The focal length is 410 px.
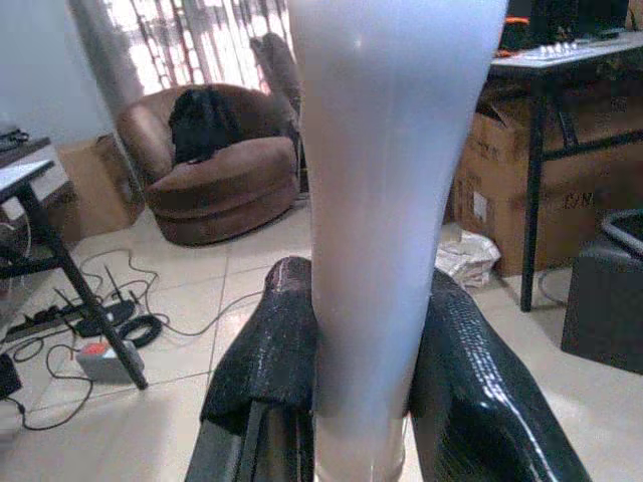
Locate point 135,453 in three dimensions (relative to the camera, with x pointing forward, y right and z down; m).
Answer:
(0.934, -0.431, 0.487)

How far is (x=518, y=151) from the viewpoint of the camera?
105.7 cm

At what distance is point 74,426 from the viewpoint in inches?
40.90

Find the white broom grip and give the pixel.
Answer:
[387,201]

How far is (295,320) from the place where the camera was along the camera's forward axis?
65 mm

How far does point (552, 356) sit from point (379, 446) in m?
1.055

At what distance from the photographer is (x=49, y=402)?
3.708 feet

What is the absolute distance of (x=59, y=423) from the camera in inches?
41.68

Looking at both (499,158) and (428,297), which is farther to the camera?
(499,158)

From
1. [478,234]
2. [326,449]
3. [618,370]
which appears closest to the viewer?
[326,449]

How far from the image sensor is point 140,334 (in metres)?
1.302

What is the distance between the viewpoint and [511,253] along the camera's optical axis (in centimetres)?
119.9

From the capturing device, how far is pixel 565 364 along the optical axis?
943 millimetres

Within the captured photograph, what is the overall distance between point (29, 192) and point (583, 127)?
124.8 centimetres

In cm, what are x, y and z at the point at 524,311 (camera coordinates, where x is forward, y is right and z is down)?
(110.7, 54.6, 19.3)

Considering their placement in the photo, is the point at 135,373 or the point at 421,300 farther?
the point at 135,373

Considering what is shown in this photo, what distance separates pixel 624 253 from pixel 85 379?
54.91 inches

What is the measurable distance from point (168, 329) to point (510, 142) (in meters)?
1.151
